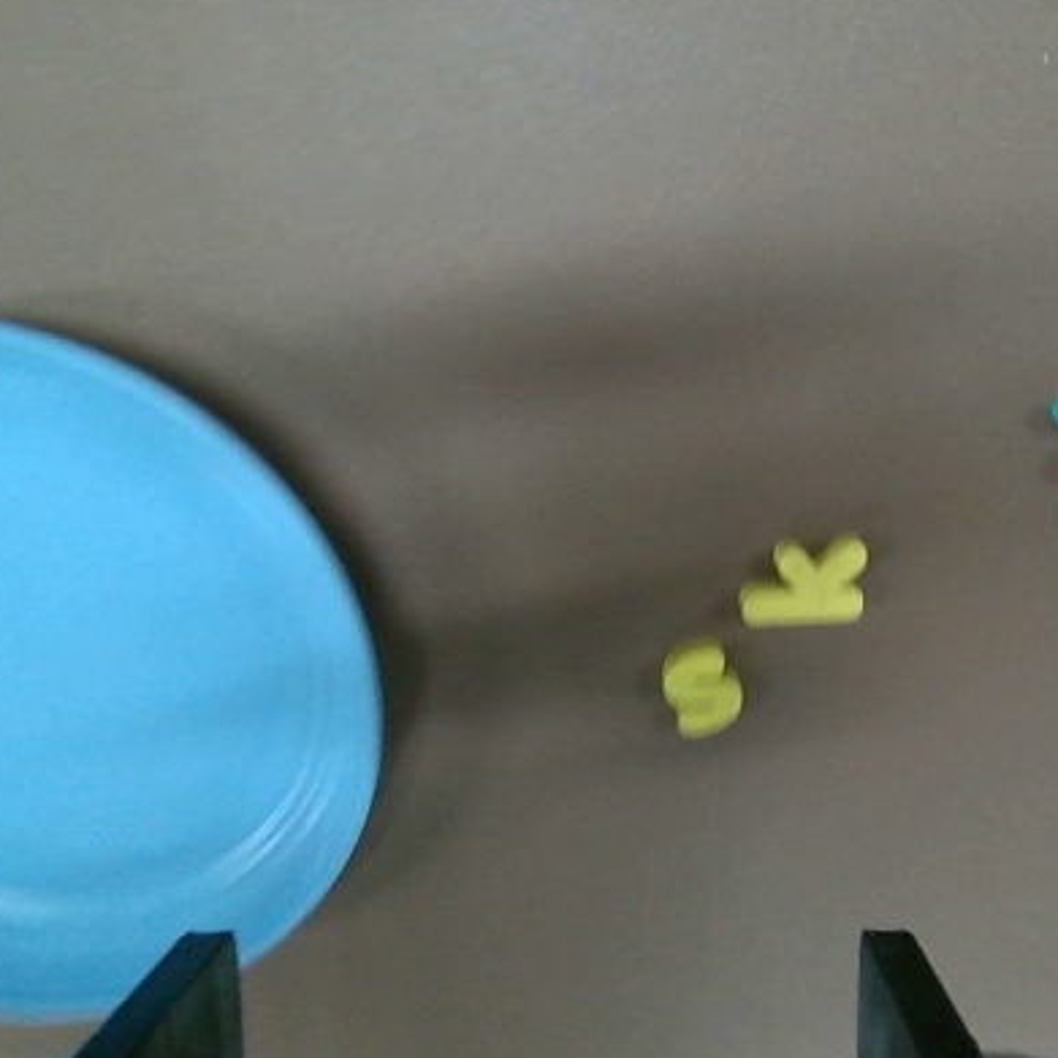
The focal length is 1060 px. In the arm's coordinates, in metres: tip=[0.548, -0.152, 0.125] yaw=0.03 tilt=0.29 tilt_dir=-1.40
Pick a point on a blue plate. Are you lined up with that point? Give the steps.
Blue plate: pixel (63, 695)
Where the gripper would land: (557, 602)
Error right in the image ≈ -0.136 m
Error up in the image ≈ -0.019 m
Image right, in the arm's axes = (cos(yaw), sin(yaw)) = (cos(0.03), sin(0.03)) = (1.000, 0.030)
Image up, in the arm's axes = (-sin(yaw), cos(yaw)) = (-0.030, 1.000)
Move = error right × image right + error up × image up = -0.136 × (1.000, 0.030) + (-0.019) × (-0.030, 1.000) = (-0.135, -0.023) m
New position = tip + move = (0.548, -0.152) + (-0.135, -0.023) = (0.413, -0.175) m
Distance to move = √((-0.135)² + (-0.023)²) = 0.137 m
Lined up (within 0.02 m)? 0.137 ≥ 0.02, so no
